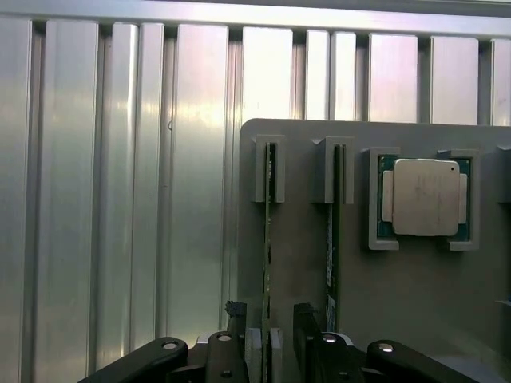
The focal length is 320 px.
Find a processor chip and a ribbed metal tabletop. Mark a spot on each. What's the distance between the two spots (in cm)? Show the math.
Processor chip: pixel (424, 195), depth ≈ 17.5 cm
Ribbed metal tabletop: pixel (120, 199), depth ≈ 19.1 cm
Gap across the image ≈ 17.7 cm
Depth gap = 19.1 - 17.5 = 1.6 cm
Distance = √(gap across the image² + depth gap²) = √(17.7² + 1.6²) = 17.8 cm
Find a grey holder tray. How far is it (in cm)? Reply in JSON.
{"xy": [303, 264], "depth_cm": 18.5}
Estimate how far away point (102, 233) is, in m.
0.190
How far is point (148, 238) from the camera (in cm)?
19.0
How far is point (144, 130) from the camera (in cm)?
19.2
